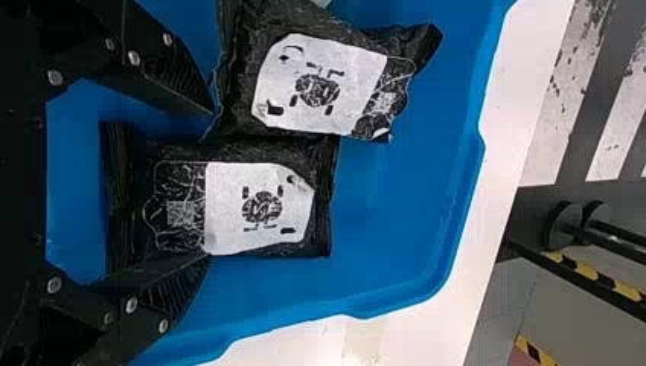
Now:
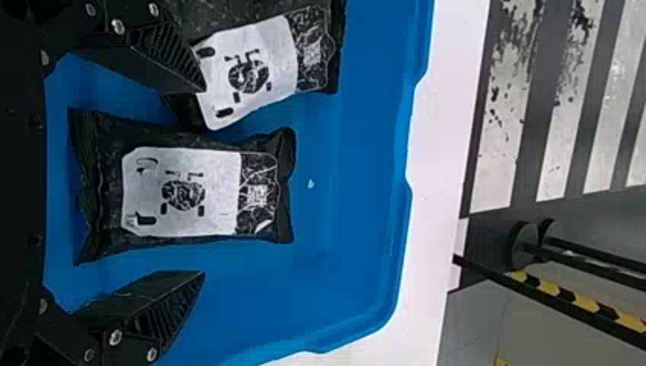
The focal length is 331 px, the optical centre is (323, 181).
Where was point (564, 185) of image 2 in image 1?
[620, 166]
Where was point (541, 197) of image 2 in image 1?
[592, 177]
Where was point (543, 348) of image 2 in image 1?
[570, 331]
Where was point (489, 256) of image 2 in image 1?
[525, 234]
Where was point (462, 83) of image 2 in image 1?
[548, 25]
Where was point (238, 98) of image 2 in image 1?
moved
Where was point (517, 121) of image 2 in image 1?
[577, 90]
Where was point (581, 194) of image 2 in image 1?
[638, 177]
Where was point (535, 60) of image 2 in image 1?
[611, 20]
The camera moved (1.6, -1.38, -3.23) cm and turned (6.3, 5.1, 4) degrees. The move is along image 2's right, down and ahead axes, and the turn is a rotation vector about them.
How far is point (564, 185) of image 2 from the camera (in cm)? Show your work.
In image 1: (620, 166)
Lens distortion: small
Without the rotation = (620, 166) rotated by (-6.3, -5.1, -4) degrees = (570, 184)
Disparity in x = 570 - 564 = 6 px, too small to triangulate
Estimated depth ≈ 236.5 cm
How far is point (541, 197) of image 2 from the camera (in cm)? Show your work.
In image 1: (592, 177)
Lens distortion: small
Without the rotation = (592, 177) rotated by (-6.3, -5.1, -4) degrees = (547, 196)
Disparity in x = 547 - 541 = 6 px, too small to triangulate
Estimated depth ≈ 220.7 cm
